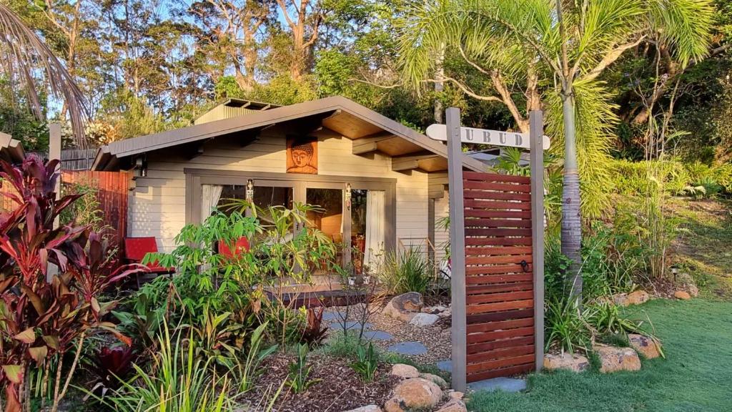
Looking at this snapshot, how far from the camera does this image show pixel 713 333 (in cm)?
560

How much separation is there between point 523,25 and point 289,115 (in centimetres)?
321

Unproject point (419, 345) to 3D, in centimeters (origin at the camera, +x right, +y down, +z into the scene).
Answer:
(55, 143, 507)

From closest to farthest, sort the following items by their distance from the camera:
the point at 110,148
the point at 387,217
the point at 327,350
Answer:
1. the point at 327,350
2. the point at 110,148
3. the point at 387,217

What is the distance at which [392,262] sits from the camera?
7109 mm

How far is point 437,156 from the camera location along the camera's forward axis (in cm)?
813

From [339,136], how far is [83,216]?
4.16 metres

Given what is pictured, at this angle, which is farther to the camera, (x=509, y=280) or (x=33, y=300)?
(x=509, y=280)

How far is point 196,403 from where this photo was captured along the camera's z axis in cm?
288

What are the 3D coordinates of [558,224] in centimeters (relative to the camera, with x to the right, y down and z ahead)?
(273, 26, 700)

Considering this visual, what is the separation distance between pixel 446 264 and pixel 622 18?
4.92 metres

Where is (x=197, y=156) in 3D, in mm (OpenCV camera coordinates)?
(-2515, -742, 7391)

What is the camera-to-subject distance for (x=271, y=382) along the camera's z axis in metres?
3.39

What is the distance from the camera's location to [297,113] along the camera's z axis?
687 cm

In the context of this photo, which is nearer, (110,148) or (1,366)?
(1,366)

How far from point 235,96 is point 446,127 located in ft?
57.3

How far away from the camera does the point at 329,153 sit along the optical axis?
337 inches

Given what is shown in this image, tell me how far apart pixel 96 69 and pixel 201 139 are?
20.8 m

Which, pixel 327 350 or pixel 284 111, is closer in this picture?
pixel 327 350

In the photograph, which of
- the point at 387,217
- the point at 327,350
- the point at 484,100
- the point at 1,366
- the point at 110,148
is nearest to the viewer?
the point at 1,366

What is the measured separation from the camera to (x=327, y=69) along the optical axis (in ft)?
54.3

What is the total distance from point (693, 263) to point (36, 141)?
1693 cm

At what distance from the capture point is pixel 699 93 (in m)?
14.5
